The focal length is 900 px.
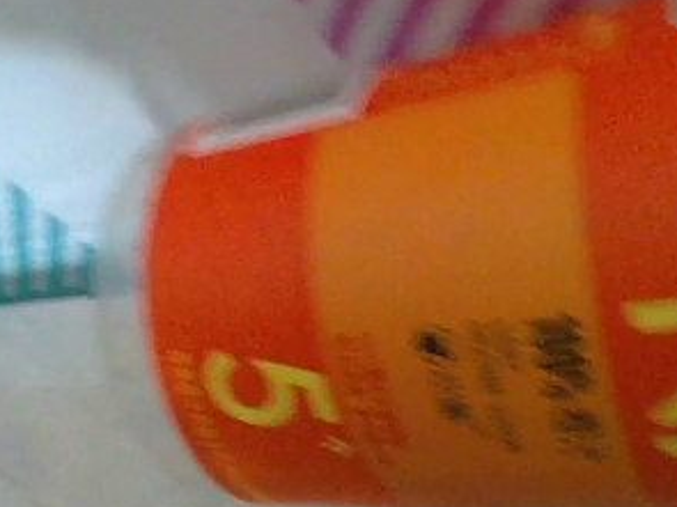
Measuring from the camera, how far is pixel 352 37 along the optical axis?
138 mm

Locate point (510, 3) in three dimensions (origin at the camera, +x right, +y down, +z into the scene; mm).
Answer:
(23, -34, 128)

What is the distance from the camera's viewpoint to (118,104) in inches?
6.33

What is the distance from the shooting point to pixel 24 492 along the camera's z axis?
7.30 inches

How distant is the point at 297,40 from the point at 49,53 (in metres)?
0.045

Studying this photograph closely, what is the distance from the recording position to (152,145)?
170 mm

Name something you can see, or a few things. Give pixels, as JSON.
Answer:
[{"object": "bottle", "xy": [545, 283]}]

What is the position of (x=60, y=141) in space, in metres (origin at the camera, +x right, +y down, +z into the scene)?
(-0.055, -0.022, 0.174)

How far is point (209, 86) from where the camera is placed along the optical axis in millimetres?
152

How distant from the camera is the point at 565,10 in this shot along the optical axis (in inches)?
5.02

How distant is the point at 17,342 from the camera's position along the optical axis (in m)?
0.214

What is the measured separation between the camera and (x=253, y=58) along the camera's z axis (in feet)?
0.476
